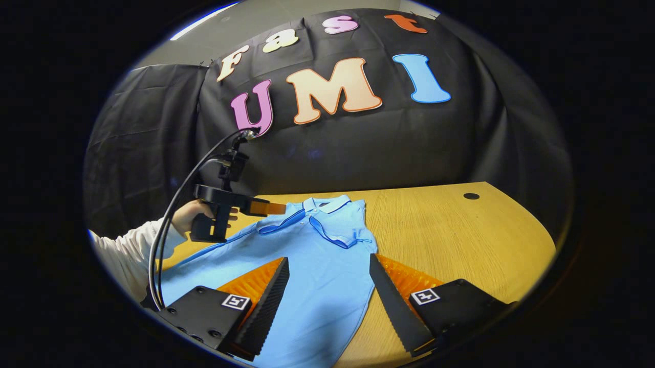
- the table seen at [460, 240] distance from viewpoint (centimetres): 22.2
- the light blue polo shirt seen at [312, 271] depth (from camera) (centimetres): 24.5
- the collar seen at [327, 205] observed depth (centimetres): 52.1
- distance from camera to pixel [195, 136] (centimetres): 75.9
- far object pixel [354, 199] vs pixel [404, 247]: pixel [354, 199]
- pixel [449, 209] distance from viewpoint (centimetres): 34.5
